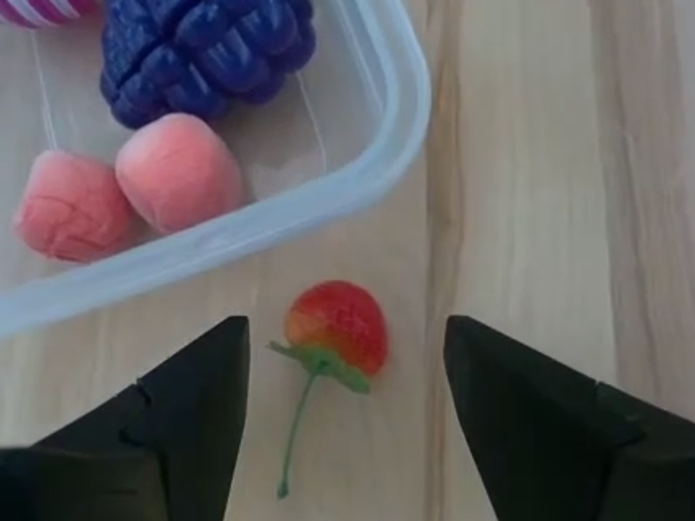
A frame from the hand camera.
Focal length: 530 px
point (367, 210) or point (560, 446) nearer to camera
point (560, 446)
depth from camera for point (298, 44)
13.0 centimetres
Let me know the depth of point (228, 375).
8.4 centimetres
Point (510, 2) is how far from the camera?
16.2 centimetres
How far is point (510, 2) away from point (228, 375)?
14.2 centimetres
